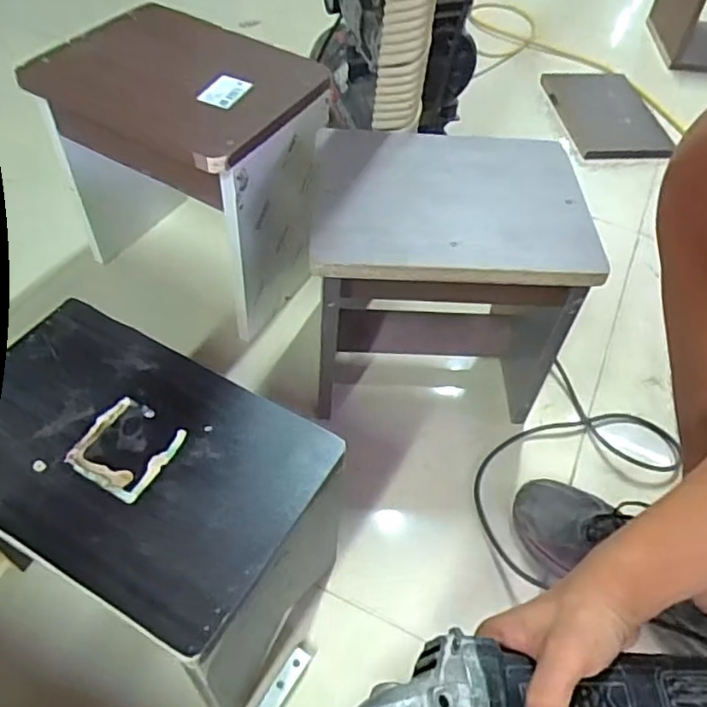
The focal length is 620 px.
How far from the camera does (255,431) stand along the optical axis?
0.509 m

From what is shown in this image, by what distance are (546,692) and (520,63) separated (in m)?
1.492

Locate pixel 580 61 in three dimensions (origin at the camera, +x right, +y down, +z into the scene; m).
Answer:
(0.544, -0.698, 1.458)

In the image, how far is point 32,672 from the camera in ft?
2.083

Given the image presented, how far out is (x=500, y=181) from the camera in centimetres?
69.0

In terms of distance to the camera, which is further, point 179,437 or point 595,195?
point 595,195

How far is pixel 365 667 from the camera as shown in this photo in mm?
657

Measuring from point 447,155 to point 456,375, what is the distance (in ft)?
1.029

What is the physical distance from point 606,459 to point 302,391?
1.354 ft

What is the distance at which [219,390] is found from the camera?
0.530 m

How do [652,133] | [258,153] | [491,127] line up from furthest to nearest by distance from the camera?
1. [491,127]
2. [652,133]
3. [258,153]

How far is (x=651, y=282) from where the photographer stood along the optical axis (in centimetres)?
104.8

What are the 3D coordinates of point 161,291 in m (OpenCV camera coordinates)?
(-0.316, -0.103, 1.025)

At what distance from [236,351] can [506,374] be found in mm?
387

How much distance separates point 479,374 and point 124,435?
0.523 metres

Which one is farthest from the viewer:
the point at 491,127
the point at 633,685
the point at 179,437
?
the point at 491,127

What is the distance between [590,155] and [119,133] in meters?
0.957

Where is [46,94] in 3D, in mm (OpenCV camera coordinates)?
(-334, -282, 678)

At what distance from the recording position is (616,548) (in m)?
0.389

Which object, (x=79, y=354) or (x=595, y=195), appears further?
(x=595, y=195)

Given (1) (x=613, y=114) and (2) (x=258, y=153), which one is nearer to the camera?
(2) (x=258, y=153)

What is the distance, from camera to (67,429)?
50.2 centimetres

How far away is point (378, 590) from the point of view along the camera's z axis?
2.313ft
